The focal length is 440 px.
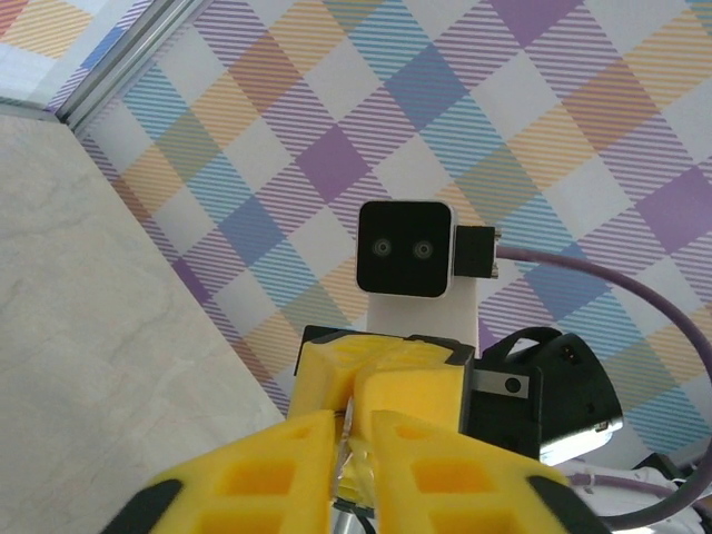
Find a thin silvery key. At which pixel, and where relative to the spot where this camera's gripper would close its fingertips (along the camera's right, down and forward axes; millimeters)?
(348,432), offset (-1, 3, 8)

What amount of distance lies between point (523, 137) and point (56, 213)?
2.109 feet

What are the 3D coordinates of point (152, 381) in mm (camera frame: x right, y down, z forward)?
(-240, 137, 529)

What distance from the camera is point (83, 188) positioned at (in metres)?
0.631

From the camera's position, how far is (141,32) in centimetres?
67.3

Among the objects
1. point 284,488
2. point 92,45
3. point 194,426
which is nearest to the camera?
point 284,488

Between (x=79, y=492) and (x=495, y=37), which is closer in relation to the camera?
(x=79, y=492)

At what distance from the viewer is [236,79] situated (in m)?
0.687

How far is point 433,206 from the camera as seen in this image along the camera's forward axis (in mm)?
186

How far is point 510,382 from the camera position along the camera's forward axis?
17.5 cm

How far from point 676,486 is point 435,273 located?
0.350m

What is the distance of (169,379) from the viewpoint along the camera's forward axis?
0.552 m

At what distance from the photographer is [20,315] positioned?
1.446ft

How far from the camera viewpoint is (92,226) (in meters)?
0.601

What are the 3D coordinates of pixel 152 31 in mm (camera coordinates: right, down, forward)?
(-305, -367, 670)

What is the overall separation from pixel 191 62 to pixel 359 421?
0.744m

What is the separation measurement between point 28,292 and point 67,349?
2.97 inches

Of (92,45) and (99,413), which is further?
(92,45)
